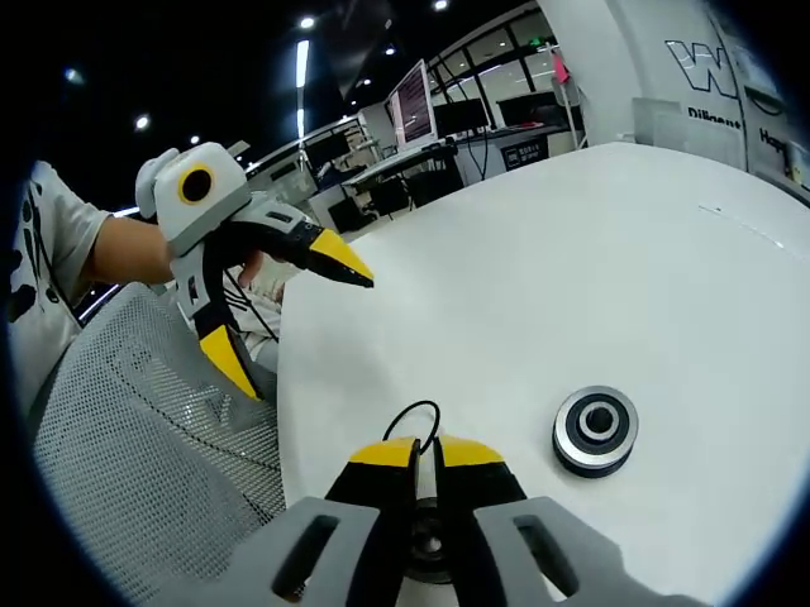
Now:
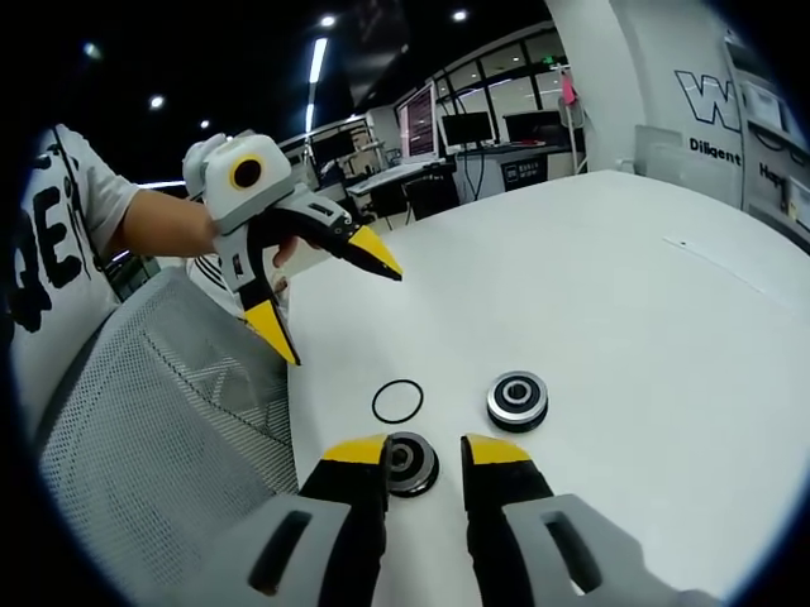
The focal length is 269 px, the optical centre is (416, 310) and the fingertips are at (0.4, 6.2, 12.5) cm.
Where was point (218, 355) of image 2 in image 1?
[196, 383]
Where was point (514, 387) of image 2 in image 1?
[594, 413]
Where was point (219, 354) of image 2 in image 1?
[197, 381]
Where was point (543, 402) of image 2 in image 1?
[631, 434]
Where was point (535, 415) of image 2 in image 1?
[621, 455]
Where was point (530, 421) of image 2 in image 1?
[613, 464]
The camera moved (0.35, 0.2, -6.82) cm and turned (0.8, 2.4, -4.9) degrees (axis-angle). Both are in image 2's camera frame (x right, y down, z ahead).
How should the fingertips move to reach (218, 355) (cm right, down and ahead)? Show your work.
Same point in image 1: (196, 383)
Lens distortion: too large to triangulate
Depth ≈ 22.0 cm
Right of the camera ≈ -20.5 cm
Down from the camera ≈ 4.7 cm
From the fingertips = (right, down, depth) − fingertips = (-20.5, 4.7, 22.0) − (0.4, 6.2, 12.5) = (-20.9, -1.5, 9.5) cm
If I closed now, would that point be between the fingertips? no
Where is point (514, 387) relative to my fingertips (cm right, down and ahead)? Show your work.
Same point in image 1: (594, 413)
Lens distortion: too large to triangulate
Depth ≈ 16.7 cm
Right of the camera ≈ 6.6 cm
Down from the camera ≈ 5.2 cm
From the fingertips = (right, down, depth) − fingertips = (6.6, 5.2, 16.7) − (0.4, 6.2, 12.5) = (6.2, -1.0, 4.2) cm
If I closed now, would that point be between the fingertips? no
